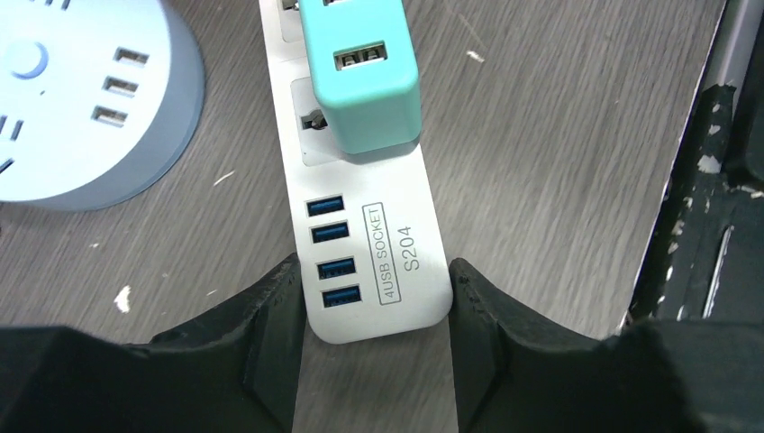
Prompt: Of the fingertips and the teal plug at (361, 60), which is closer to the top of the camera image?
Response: the teal plug at (361, 60)

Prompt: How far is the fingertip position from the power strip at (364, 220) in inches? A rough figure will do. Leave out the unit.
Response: 1

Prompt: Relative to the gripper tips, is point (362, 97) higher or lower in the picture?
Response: higher

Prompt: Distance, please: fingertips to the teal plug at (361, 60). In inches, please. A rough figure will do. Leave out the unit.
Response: 3

